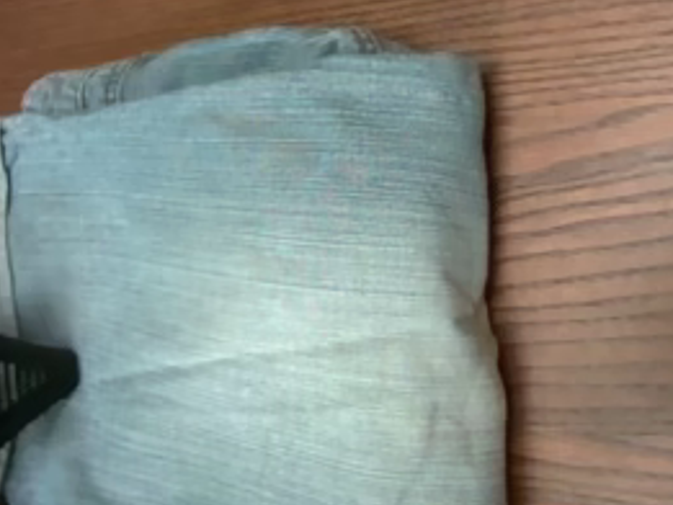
(1) How far off is the surface at (x=589, y=130) from whoever took this picture?
Solution: 30.0 centimeters.
(2) Looking at this photo, what's the depth of the surface at (x=612, y=222)?
Solution: 29.8 centimeters.
(3) I need to know: is the surface at (x=535, y=475) nearer the camera than the surface at (x=70, y=490) is? (Y/N)
Solution: Y.
(4) What distance is the surface at (x=94, y=86) from the camera at?
Solution: 39.6 centimeters.
(5) does the surface at (x=101, y=367) sit closer to the lens than the surface at (x=326, y=184) does
(Y/N)
Solution: N.
(6) What is the true 3D distance from the surface at (x=589, y=130) to the surface at (x=70, y=490)?
Solution: 28.4 centimeters.
